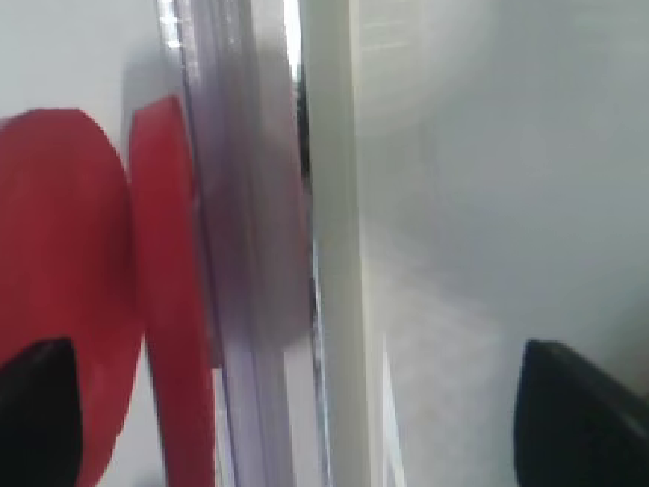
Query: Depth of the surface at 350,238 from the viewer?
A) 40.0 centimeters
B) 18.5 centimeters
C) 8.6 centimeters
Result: B) 18.5 centimeters
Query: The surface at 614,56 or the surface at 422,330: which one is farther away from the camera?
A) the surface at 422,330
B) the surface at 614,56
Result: A) the surface at 422,330
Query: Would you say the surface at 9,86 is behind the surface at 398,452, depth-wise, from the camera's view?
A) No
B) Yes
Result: A) No
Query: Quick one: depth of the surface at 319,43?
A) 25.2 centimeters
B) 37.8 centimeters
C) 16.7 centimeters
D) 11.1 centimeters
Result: C) 16.7 centimeters
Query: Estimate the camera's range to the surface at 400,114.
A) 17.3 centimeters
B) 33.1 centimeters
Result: A) 17.3 centimeters
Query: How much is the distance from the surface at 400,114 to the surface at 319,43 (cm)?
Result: 2.5 centimeters
